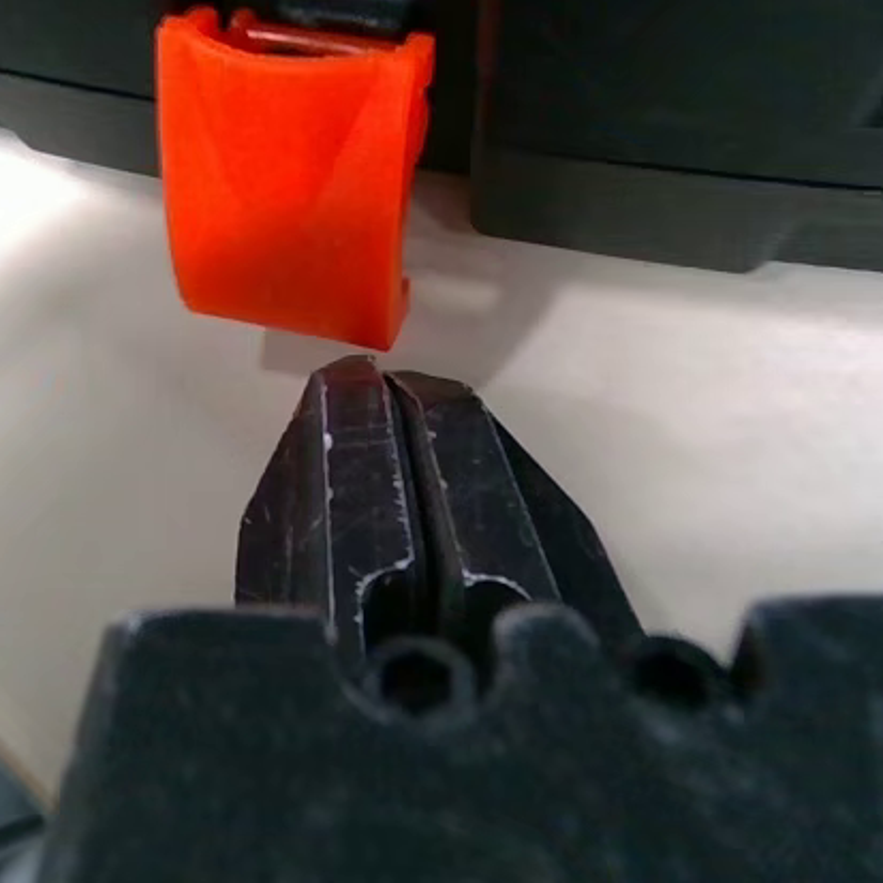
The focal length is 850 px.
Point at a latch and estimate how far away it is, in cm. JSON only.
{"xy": [289, 169], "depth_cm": 8.3}
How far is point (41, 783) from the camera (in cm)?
9.8
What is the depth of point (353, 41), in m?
0.085
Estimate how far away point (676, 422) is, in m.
0.101
